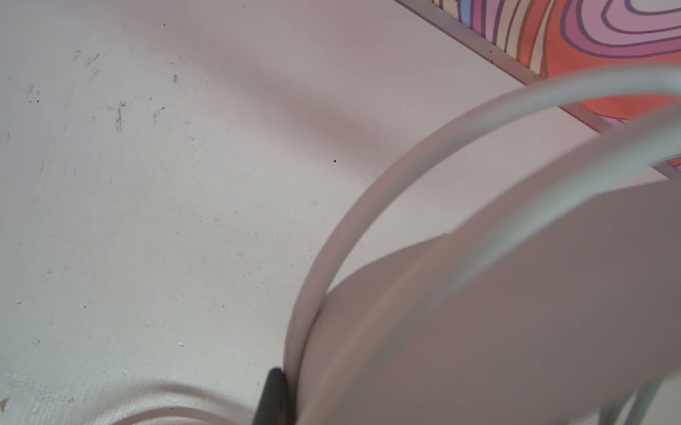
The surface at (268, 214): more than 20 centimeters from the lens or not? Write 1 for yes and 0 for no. 1
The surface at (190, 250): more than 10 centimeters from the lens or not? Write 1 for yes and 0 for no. 1
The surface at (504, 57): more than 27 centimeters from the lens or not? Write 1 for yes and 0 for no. 1
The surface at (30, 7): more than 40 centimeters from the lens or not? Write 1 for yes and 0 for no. 0
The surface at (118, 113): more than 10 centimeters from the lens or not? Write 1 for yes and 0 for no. 1
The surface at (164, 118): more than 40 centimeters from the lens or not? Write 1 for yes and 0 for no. 0
